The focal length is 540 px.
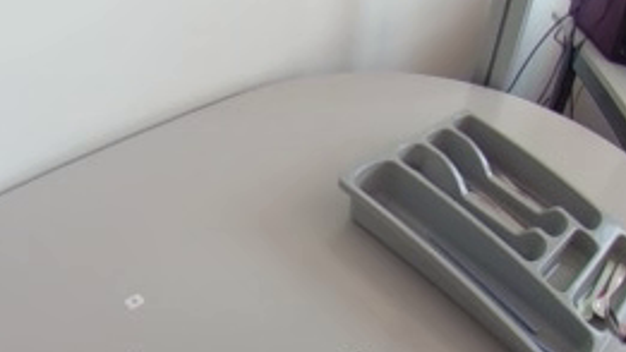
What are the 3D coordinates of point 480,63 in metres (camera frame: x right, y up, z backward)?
(0.327, 0.221, -1.007)

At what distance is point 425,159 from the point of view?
0.720 metres

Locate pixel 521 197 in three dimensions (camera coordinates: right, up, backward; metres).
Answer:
(0.288, -0.024, -0.710)

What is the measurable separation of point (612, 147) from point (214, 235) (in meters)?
0.739

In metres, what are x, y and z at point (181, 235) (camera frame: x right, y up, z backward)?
(-0.154, -0.070, -0.622)

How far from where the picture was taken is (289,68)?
95.0 centimetres

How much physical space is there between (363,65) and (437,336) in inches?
26.65

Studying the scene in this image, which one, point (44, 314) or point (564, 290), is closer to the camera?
point (44, 314)

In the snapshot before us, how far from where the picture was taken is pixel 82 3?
2.027ft

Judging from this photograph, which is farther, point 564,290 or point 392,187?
point 392,187

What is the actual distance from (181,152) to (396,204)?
0.999 feet

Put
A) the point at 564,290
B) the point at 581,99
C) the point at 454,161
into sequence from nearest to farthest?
the point at 564,290 → the point at 454,161 → the point at 581,99

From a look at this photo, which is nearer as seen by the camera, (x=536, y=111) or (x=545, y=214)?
(x=545, y=214)

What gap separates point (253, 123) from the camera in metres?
0.817

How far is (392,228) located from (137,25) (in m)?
0.427

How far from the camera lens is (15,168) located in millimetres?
659

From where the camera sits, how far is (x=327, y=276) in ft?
1.971

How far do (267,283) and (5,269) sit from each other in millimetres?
306

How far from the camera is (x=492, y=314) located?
52.8 centimetres

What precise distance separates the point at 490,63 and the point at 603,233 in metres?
0.449

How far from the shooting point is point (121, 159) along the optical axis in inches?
28.39

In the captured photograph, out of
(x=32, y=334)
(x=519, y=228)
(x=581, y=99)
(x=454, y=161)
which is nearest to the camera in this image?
(x=32, y=334)

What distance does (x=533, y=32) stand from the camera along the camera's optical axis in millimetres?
1368
